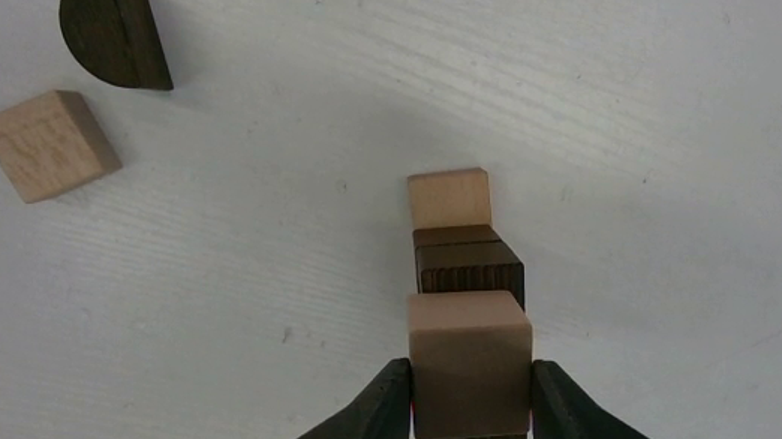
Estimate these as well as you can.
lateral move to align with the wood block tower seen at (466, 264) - left 0.3 centimetres
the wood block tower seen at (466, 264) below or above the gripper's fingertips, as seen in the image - above
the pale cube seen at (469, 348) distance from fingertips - 1.2 centimetres
